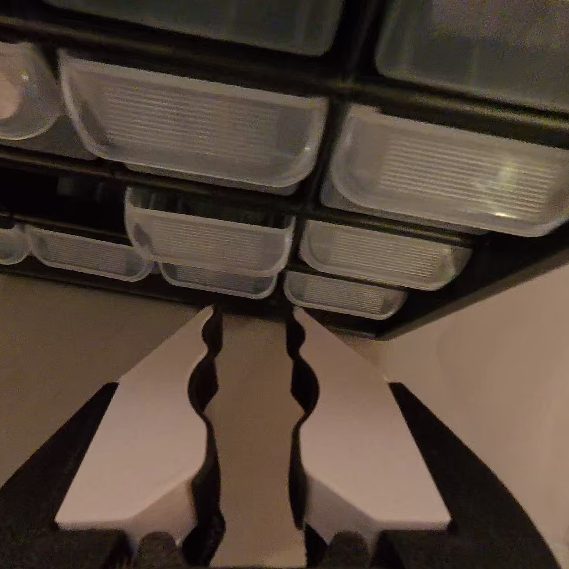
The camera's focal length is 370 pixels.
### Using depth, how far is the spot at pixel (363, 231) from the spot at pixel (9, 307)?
20.7cm

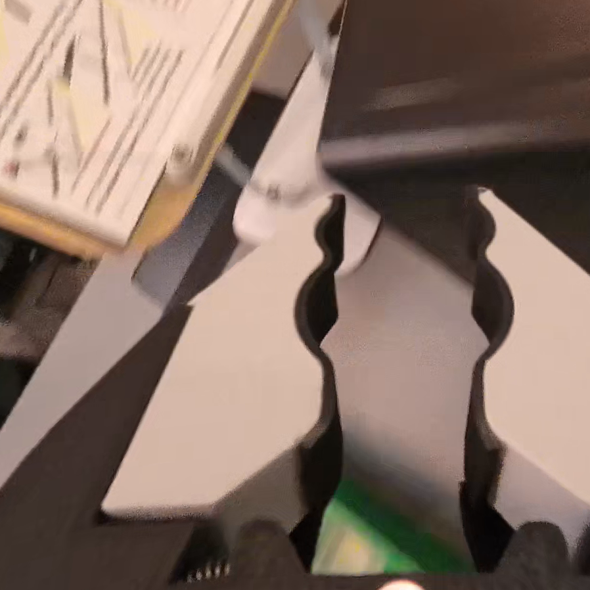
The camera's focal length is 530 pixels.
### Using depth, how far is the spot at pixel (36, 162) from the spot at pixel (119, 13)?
10.4cm

